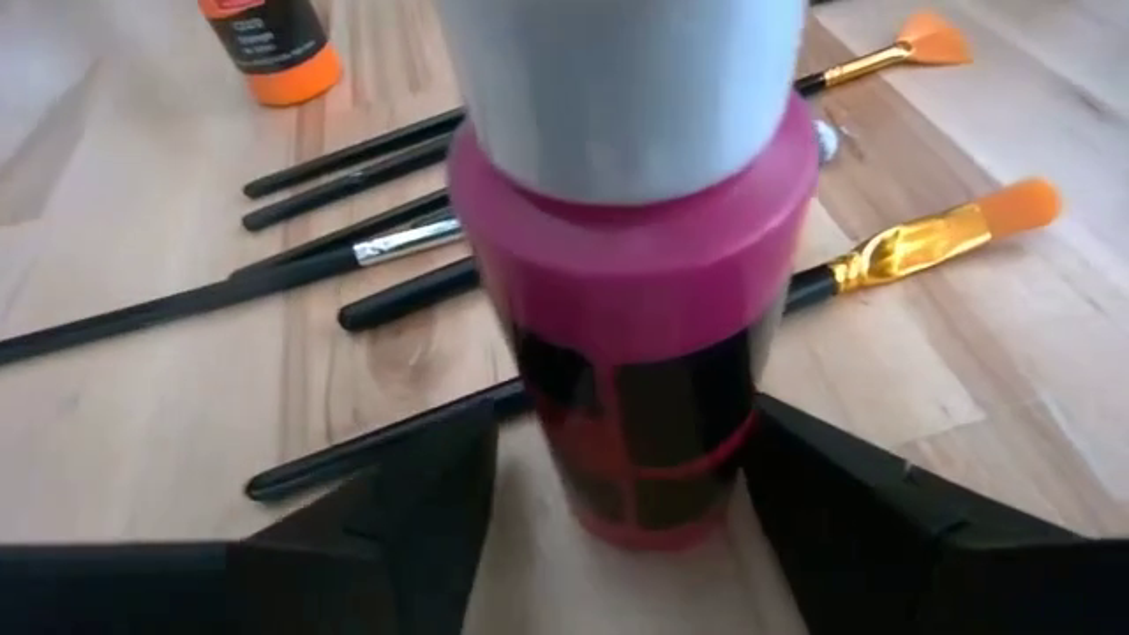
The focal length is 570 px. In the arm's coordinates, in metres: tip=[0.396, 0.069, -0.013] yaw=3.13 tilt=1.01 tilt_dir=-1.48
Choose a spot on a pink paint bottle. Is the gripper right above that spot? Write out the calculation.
Pink paint bottle: at (630, 290)
Where the gripper would land: (631, 418)
Gap right in the image: about 0.003 m
Gap up in the image: about -0.022 m (as if seen from straight overhead; perspective puts the point's pixel above the landing spot)
Image right, in the arm's axes = (cos(yaw), sin(yaw)) = (cos(3.13), sin(3.13)) = (-1.000, 0.012)
Image up, in the arm's axes = (-sin(yaw), cos(yaw)) = (-0.012, -1.000)
Move = gap right * image right + gap up * image up = 0.003 * (-1.000, 0.012) + (-0.022) * (-0.012, -1.000) = (-0.003, 0.022) m
New position = tip + move = (0.396, 0.069) + (-0.003, 0.022) = (0.393, 0.091) m
Distance to move = sqrt((-0.003)^2 + 0.022^2) = 0.022 m
Lined up (within 0.02 m)? 0.022 >= 0.02, so no
